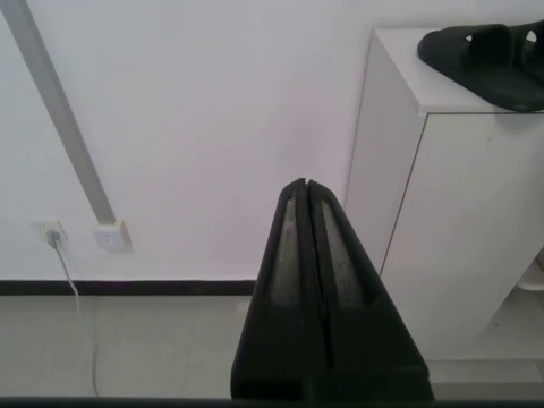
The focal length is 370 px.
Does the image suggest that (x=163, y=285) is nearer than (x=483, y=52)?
No

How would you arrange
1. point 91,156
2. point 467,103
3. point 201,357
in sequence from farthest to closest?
1. point 201,357
2. point 91,156
3. point 467,103

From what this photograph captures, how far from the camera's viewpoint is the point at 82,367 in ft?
2.51

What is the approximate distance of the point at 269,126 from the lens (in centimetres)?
59.3

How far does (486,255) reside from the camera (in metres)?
0.47

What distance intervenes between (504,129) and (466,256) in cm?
19.0

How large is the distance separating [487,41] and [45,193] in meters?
0.71

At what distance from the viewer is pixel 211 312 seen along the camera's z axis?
0.84m

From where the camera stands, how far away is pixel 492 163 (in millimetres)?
364

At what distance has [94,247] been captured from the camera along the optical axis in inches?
30.08

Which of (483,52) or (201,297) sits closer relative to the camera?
(483,52)

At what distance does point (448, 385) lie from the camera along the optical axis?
0.76 metres

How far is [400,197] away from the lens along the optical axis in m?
0.39

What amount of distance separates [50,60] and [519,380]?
1059mm

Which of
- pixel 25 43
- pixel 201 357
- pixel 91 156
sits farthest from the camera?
pixel 201 357

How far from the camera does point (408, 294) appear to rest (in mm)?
520

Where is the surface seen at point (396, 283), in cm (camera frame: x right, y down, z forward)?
(16.8, 10.9, 49.9)

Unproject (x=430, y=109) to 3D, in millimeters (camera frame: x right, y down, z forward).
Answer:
(139, -84, 323)

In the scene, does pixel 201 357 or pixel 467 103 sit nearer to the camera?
pixel 467 103

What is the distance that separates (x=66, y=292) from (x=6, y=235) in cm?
19.4

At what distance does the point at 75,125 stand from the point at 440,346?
2.385 ft

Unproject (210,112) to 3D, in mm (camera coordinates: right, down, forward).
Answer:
(-98, -142, 575)

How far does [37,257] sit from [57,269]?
4.7 cm
